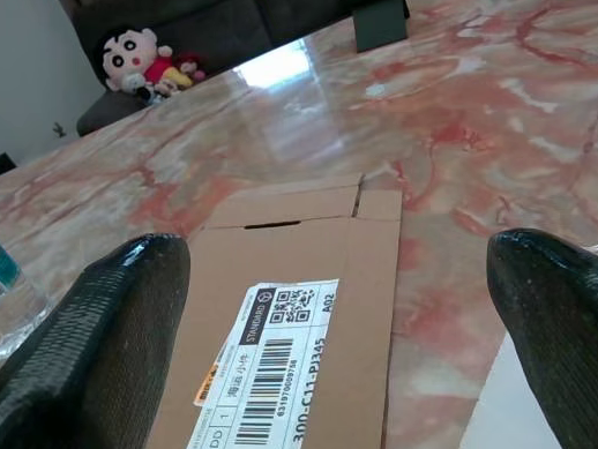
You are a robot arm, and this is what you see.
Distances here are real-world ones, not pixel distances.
range the spot at (360, 263) to the spot at (365, 144): 15.3 cm.
the spot at (351, 155) depth value: 37.1 cm.
the spot at (360, 263) z distance from camera: 25.1 cm.
the spot at (52, 166) or the spot at (587, 396) in front: The spot at (587, 396).
